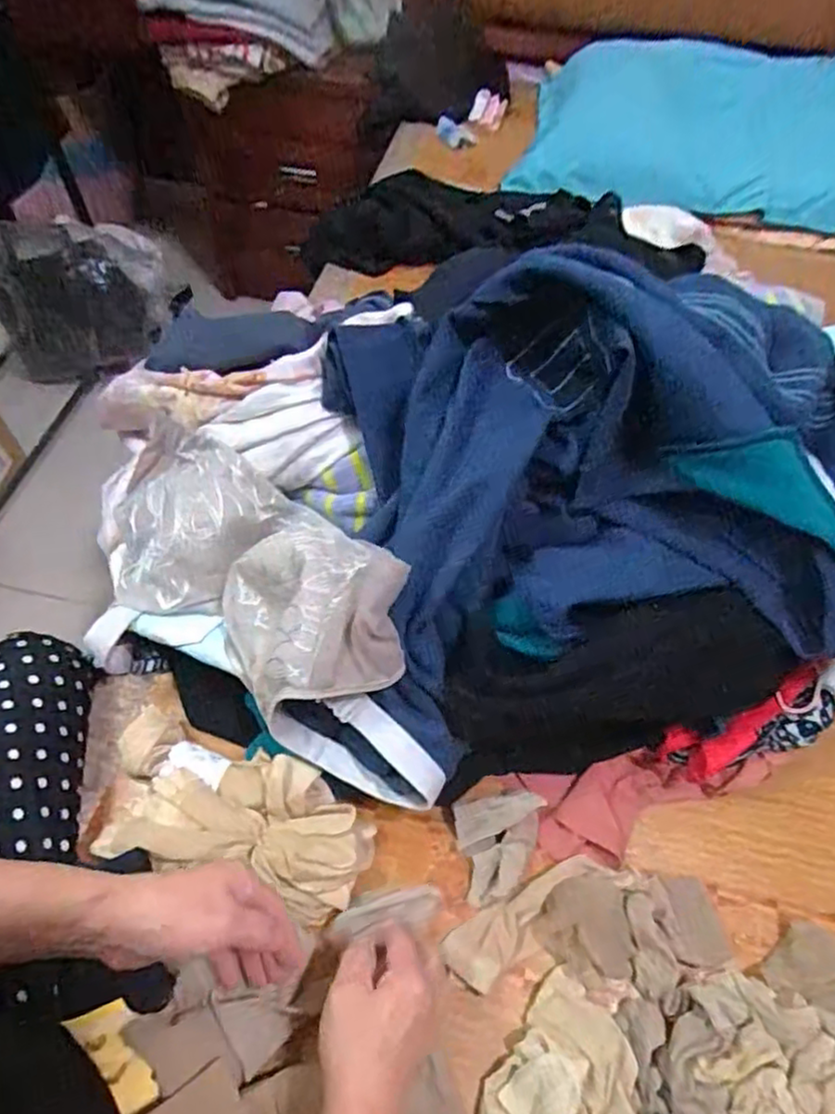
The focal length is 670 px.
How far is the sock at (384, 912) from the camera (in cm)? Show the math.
Opposite edges: (328, 929), (440, 906)
Actual span ≈ 8.9 cm
Span in the image = √((440 - 328)² + (929 - 906)²) = 114 px
Distance from the camera = focal length · actual span / span in the image = 670 · 8.9 / 114 = 52.3 cm
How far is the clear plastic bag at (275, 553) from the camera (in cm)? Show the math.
Opposite edges: (123, 493), (402, 677)
Actual span ≈ 27.2 cm
Span in the image = √((402 - 123)² + (677 - 493)²) = 334 px
Distance from the camera = focal length · actual span / span in the image = 670 · 27.2 / 334 = 54.6 cm
